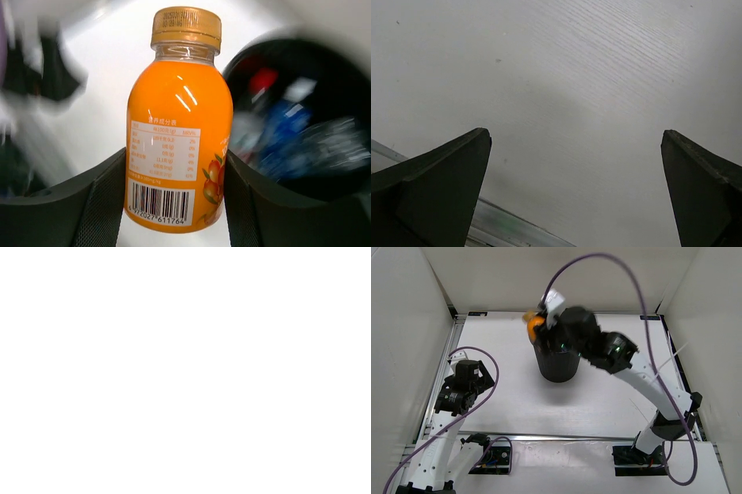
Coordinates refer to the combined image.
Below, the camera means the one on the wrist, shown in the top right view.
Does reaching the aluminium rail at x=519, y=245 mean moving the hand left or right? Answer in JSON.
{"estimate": "left"}

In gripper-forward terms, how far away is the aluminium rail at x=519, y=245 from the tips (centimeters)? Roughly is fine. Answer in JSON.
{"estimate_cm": 1}

